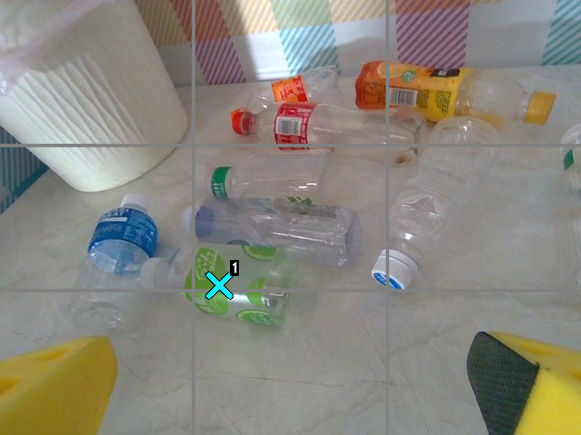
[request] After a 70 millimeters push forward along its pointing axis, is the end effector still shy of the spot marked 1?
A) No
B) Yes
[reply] B)
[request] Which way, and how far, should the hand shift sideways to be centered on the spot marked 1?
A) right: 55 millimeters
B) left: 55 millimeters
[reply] B)
